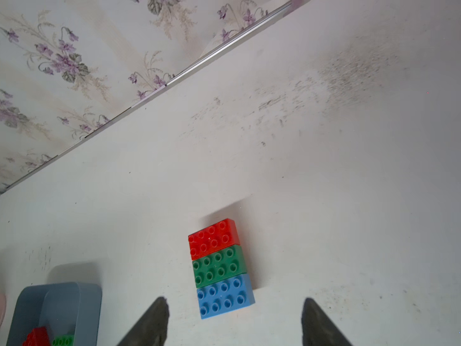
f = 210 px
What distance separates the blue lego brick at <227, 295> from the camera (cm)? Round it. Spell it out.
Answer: Twenty-four centimetres.
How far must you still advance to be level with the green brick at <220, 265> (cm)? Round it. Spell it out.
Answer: Thirteen centimetres.
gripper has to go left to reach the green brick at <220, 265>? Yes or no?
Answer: Yes.
